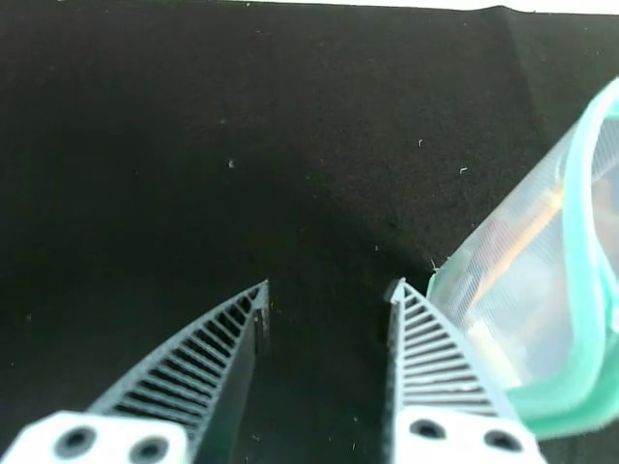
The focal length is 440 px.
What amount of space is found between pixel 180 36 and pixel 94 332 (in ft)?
0.855

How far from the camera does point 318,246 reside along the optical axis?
1.108 ft

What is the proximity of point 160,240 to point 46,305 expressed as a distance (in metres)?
0.085

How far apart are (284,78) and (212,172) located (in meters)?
0.112

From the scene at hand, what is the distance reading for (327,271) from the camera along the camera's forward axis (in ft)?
1.086

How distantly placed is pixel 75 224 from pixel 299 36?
0.254 meters

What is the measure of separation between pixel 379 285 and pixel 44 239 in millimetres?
245

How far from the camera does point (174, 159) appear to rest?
1.145ft

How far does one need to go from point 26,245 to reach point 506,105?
41.6cm

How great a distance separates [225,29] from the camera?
401 mm

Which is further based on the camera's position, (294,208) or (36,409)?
(294,208)

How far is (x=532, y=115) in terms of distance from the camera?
41.0 centimetres

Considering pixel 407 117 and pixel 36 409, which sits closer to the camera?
pixel 36 409

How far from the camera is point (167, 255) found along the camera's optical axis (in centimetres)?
32.0

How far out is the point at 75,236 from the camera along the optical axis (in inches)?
12.50

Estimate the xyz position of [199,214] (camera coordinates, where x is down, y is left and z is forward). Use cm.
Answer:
(-0.9, 7.6, 33.5)

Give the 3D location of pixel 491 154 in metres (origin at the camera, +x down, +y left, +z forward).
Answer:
(-0.064, -0.169, 0.389)

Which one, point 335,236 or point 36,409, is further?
point 335,236

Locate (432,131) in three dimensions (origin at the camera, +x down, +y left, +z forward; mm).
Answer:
(-83, -118, 389)

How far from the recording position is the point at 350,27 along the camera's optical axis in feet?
1.378

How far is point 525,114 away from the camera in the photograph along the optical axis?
40.9 cm
